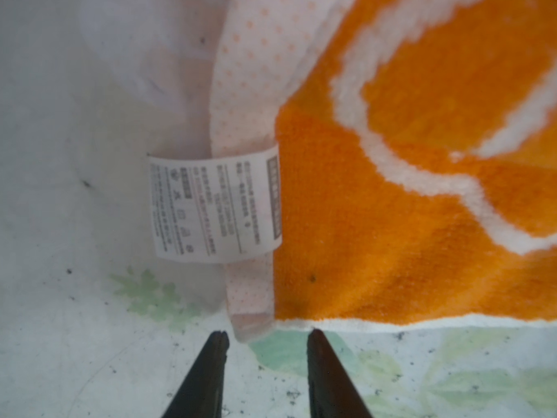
Along the camera's viewing axis, the spot at pixel 468,101 is 62 mm out.
Looking through the camera, the spot at pixel 241,178 is about 72 mm away.
When the spot at pixel 157,15 and the spot at pixel 96,224 are compared by distance to the camera, the closer is the spot at pixel 157,15.
The distance between the lens and the spot at pixel 374,282 is 98 mm.
